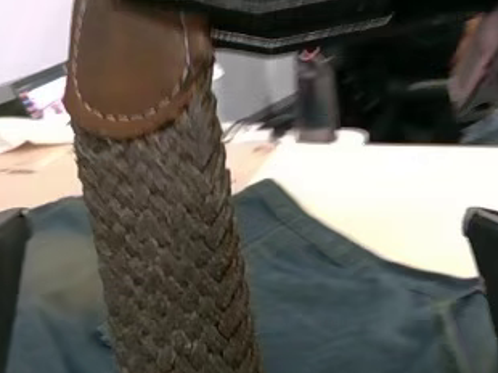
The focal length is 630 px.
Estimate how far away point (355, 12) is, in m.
0.12
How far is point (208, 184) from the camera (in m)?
0.12
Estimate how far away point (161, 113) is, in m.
0.12
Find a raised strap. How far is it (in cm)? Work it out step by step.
Location: (167, 351)
Edges: (102, 280), (243, 257)
Size in the image = √((243 − 102)² + (280 − 257)²) = 143 px
Actual size ≈ 2.7 cm
Distance = focal length × actual size ÷ size in the image = 630 × 2.7 ÷ 143 = 11.9 cm
